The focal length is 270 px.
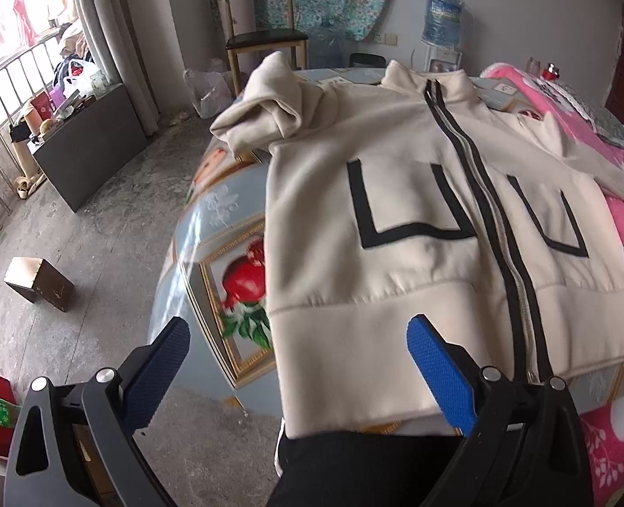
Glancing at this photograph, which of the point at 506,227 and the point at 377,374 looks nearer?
the point at 377,374

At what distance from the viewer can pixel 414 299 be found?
0.200 meters

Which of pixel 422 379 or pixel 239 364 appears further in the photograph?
pixel 239 364

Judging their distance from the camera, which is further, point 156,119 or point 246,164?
point 156,119

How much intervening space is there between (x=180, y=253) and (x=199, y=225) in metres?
0.036

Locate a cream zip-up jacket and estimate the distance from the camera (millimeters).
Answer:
[408, 210], 246 millimeters

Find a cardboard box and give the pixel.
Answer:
[38,284]

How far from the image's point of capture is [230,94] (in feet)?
4.360

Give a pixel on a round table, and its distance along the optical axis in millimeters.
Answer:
(226, 237), 255 millimeters

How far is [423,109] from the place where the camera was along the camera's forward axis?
380 millimetres

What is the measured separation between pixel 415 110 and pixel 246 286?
36.5cm

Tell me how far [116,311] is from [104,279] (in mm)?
158

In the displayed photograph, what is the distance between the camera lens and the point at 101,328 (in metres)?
0.669

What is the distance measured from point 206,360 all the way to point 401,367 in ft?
0.487

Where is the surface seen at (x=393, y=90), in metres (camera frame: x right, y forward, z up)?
(0.154, 0.420, 0.298)

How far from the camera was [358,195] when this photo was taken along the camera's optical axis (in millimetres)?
266

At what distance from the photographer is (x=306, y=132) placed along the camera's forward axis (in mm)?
320

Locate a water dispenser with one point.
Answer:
(443, 29)

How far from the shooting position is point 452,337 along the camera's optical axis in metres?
0.175

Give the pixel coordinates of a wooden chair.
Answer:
(262, 29)

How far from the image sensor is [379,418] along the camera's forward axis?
0.162 metres

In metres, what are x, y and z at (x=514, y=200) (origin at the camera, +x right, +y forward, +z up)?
(0.249, 0.260, 0.062)

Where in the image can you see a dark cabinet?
(85, 140)
